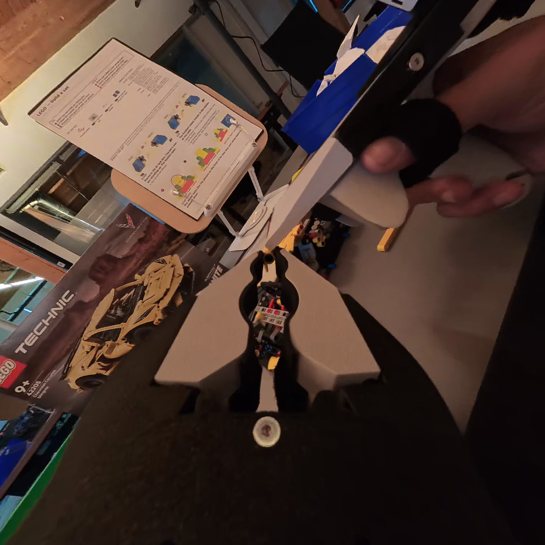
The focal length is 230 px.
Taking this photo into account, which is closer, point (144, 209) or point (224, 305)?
point (224, 305)

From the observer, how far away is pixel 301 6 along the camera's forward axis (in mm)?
1257

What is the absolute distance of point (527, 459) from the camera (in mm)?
91

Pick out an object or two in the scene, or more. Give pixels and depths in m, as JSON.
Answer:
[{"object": "set box", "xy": [97, 318], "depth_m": 0.432}]

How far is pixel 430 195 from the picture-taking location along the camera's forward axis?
0.14 m

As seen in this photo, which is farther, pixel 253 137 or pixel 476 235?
pixel 253 137

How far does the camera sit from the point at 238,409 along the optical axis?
0.24 m

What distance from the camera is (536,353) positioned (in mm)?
106

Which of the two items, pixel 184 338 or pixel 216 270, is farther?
pixel 216 270

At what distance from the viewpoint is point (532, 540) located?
3.18 inches

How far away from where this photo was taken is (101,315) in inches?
17.20

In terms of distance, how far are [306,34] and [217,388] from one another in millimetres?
1767

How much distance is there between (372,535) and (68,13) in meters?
4.93

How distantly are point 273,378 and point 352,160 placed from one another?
0.22 m

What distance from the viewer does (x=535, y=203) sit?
0.16m

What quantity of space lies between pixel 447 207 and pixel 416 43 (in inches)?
3.59

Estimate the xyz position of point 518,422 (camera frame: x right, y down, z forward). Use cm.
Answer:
(10.6, 6.5, 9.9)

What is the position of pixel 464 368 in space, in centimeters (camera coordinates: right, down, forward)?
(11.5, 5.8, 13.7)
